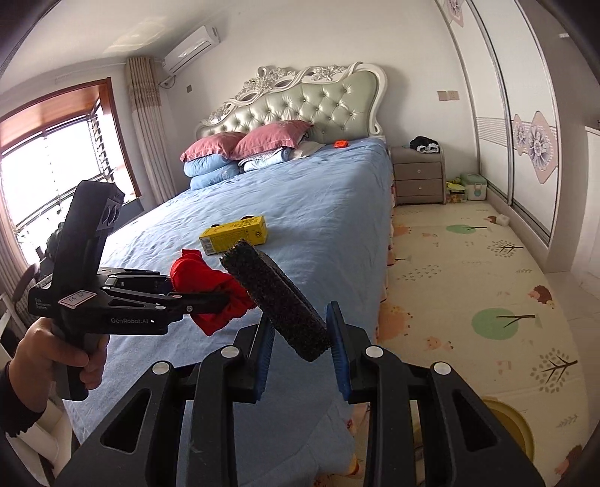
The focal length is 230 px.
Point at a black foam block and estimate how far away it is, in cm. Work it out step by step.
Location: (276, 300)
Edge pixels: (234, 245), (323, 352)
Apparent size = √((323 - 234)² + (352 - 245)²) = 139 px
Actual size ≈ 6.6 cm
Depth = focal length · actual size / apparent size = 230 · 6.6 / 139 = 10.9 cm
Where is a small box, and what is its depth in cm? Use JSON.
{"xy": [473, 187], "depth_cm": 140.3}
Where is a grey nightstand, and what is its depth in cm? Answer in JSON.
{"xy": [418, 176], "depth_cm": 148.9}
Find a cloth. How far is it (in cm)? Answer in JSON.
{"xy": [204, 277], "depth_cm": 19.9}
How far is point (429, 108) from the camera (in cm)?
143.4
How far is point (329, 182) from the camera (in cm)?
66.6
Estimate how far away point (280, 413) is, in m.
0.159
